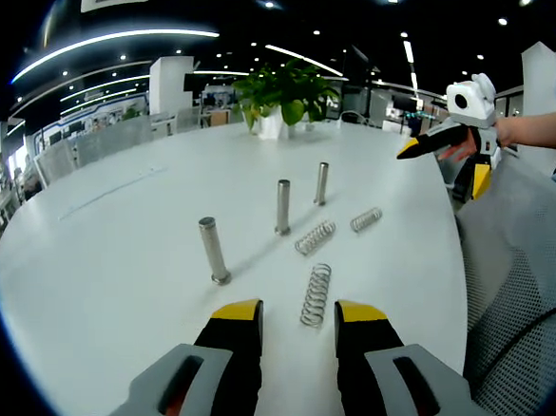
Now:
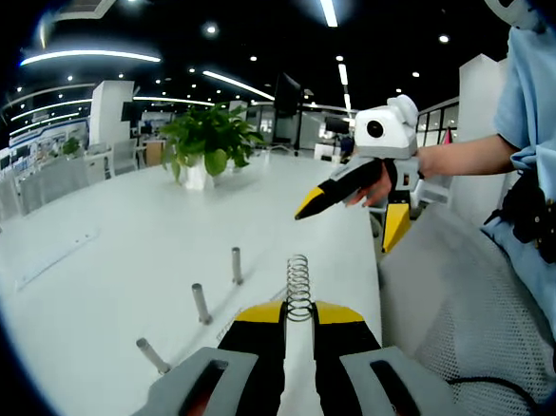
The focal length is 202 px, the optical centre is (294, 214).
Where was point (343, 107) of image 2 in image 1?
[410, 86]
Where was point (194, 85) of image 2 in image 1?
[257, 59]
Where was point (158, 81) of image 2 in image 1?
[219, 55]
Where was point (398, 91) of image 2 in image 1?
[464, 74]
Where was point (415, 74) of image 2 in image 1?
[480, 57]
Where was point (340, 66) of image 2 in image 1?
[405, 43]
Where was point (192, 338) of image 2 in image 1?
[263, 247]
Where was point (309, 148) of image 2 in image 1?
[376, 126]
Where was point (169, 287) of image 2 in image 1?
[243, 203]
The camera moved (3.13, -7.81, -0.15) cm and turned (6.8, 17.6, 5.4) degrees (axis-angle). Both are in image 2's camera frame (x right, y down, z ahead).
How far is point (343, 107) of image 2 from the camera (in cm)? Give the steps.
Match in image 1: (410, 86)
Lens distortion: too large to triangulate
Estimated depth ≈ 545.5 cm
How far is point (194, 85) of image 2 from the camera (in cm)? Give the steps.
Match in image 1: (257, 59)
Lens distortion: too large to triangulate
Estimated depth ≈ 464.6 cm
